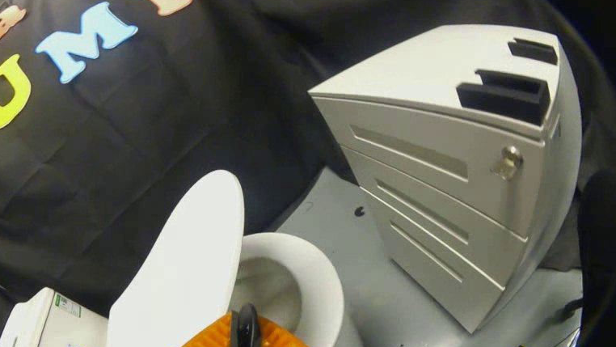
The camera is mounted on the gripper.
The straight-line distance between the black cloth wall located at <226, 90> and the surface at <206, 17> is 43 cm.
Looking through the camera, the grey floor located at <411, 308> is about 59 cm away.
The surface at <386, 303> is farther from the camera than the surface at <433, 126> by 39 cm.
